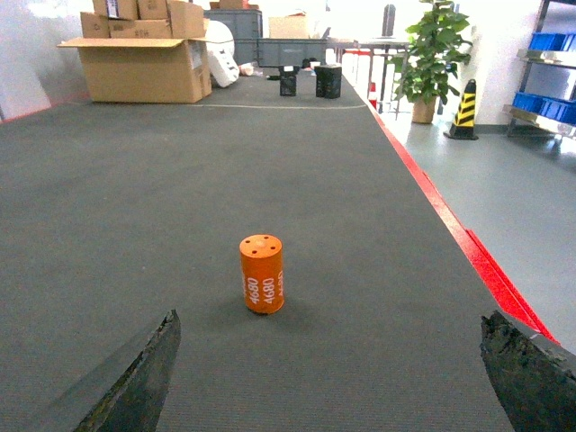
The orange cap at pixel [261, 249] is at a depth of 36.9 cm.
The approach-axis offset between the TCP and the red strip at pixel [508, 297] is 25.0 cm.
For alignment with the red strip at pixel [508, 297], the direction of travel is right.
The lateral move that lines the hand up with the orange cap at pixel [261, 249] is 4.6 cm to the left.
